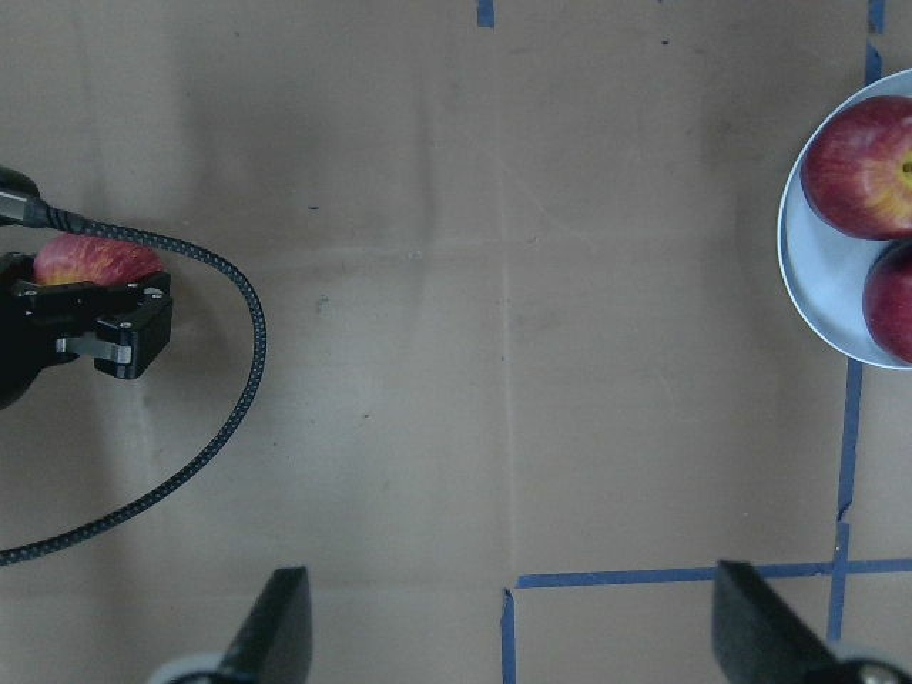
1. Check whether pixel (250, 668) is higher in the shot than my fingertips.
no
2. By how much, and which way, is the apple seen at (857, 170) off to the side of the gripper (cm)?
19.7 cm to the right
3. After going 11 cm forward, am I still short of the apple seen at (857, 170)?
yes
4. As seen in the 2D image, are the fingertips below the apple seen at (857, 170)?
yes
